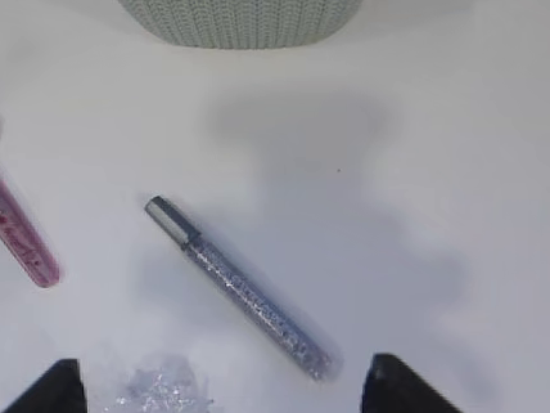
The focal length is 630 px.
- Please say if the silver glitter glue pen is on the left or right of the tool.
- right
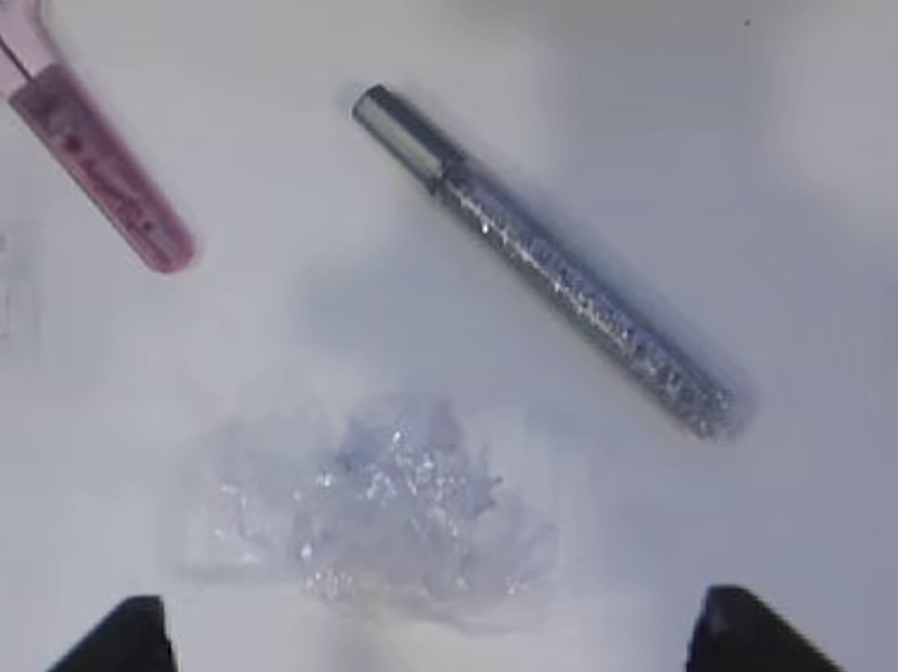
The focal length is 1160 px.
- Please say if the silver glitter glue pen is on the left or right of the tool.
- right
